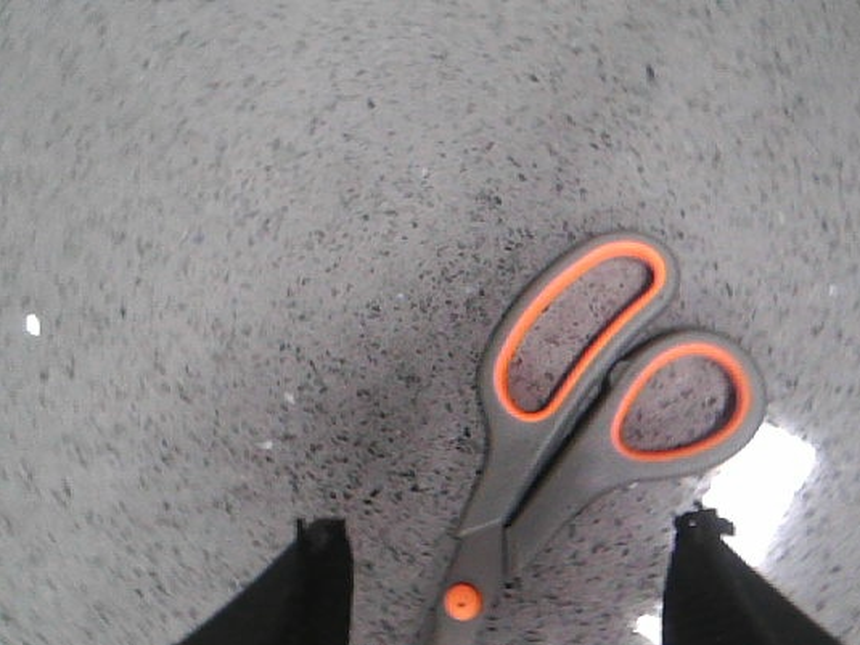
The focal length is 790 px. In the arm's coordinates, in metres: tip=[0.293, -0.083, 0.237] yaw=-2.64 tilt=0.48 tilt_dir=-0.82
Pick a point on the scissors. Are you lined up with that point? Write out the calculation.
Scissors: pixel (560, 454)
Spot straight below the gripper: (548, 509)
Error right in the image ≈ 0.003 m
Error up in the image ≈ 0.016 m
Image right, in the arm's axes = (cos(yaw), sin(yaw)) = (cos(-2.64), sin(-2.64)) = (-0.877, -0.481)
Image up, in the arm's axes = (-sin(yaw), cos(yaw)) = (0.481, -0.877)
Move = error right * image right + error up * image up = 0.003 * (-0.877, -0.481) + 0.016 * (0.481, -0.877) = (0.005, -0.015) m
Goal = tip + move = (0.293, -0.083) + (0.005, -0.015) = (0.298, -0.098) m
Distance to move = sqrt(0.005^2 + (-0.015)^2) = 0.016 m
Lined up (within 0.02 m)? 0.016 < 0.02, so yes
